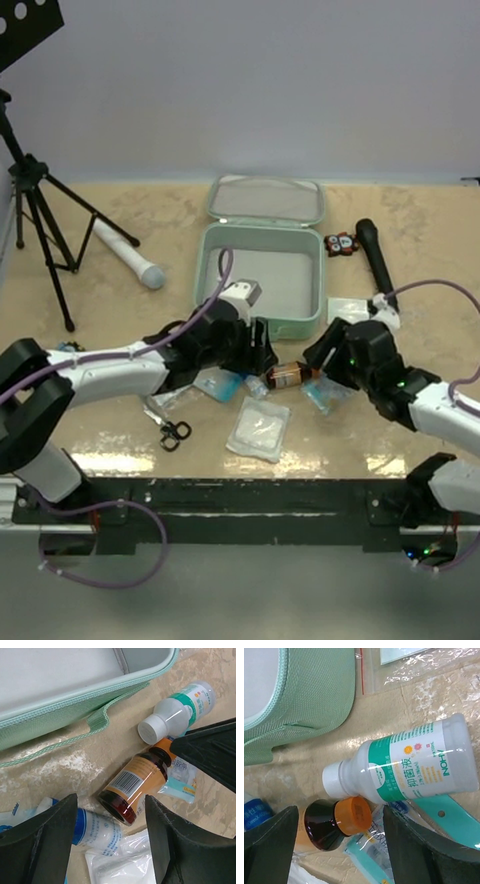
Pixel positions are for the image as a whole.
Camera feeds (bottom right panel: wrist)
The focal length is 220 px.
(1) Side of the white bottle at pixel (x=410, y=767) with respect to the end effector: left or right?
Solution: Easy: right.
